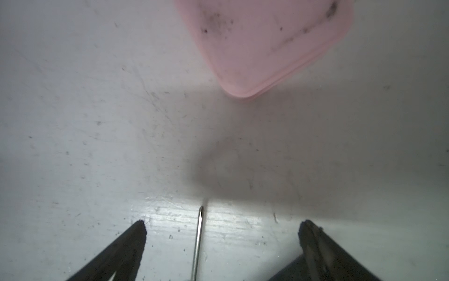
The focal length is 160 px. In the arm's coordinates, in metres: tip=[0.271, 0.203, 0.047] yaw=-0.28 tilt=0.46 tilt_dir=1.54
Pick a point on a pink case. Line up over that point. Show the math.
Pink case: pixel (258, 39)
Spot straight below the gripper: (227, 202)
Gap right in the picture ≈ 0.022 m
Gap up in the picture ≈ 0.105 m
Picture right, in the arm's axes = (cos(yaw), sin(yaw)) = (cos(-0.28), sin(-0.28)) = (0.961, -0.276)
Picture up, in the arm's axes = (-sin(yaw), cos(yaw)) = (0.276, 0.961)
Move = gap right × picture right + gap up × picture up = 0.022 × (0.961, -0.276) + 0.105 × (0.276, 0.961) = (0.050, 0.095) m
Goal = tip + move = (0.271, 0.203) + (0.050, 0.095) = (0.321, 0.298) m
Distance to move = √(0.050² + 0.095²) = 0.107 m
Already lined up (within 0.02 m)? 0.107 ≥ 0.02, so no
